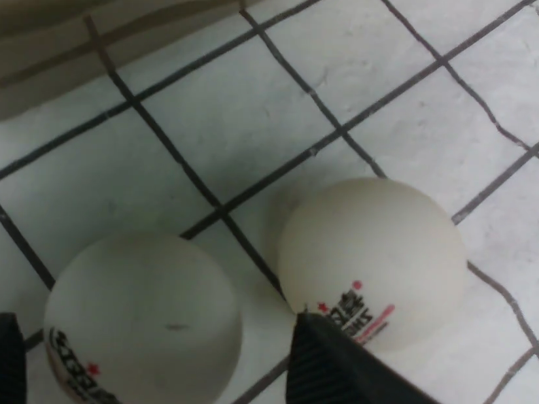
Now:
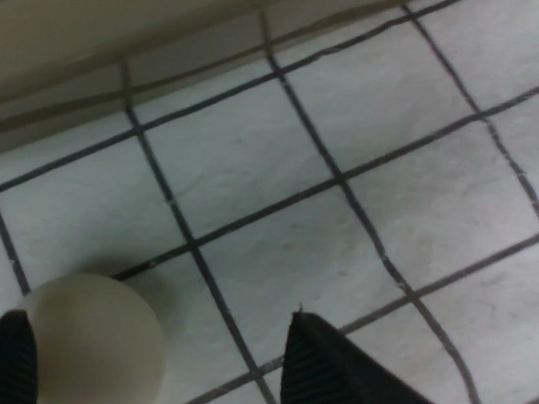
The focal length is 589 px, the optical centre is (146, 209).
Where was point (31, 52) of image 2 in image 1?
out of view
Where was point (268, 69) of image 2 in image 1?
out of view
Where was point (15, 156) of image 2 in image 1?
[149, 63]
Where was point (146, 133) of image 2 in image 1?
[267, 32]
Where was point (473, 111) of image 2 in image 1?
[520, 0]
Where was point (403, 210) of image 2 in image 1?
[498, 83]
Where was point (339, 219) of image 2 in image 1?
[453, 95]
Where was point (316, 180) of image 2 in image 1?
[424, 63]
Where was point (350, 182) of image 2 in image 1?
[451, 63]
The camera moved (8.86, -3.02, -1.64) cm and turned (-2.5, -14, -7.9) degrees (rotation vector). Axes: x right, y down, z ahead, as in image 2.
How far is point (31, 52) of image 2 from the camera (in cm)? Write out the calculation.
Match in image 1: out of view, so can't triangulate
Depth by eye ≈ 8.6 cm
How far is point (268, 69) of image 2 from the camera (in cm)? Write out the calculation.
Match in image 1: out of view, so can't triangulate
Depth by eye ≈ 19.0 cm
